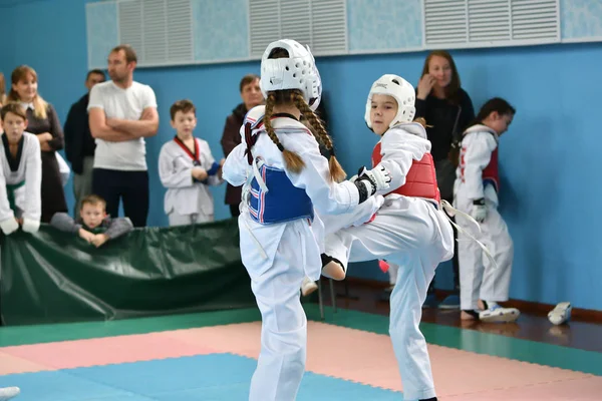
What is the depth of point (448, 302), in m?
11.936
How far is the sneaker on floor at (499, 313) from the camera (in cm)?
1094.7
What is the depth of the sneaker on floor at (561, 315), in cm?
1073.8
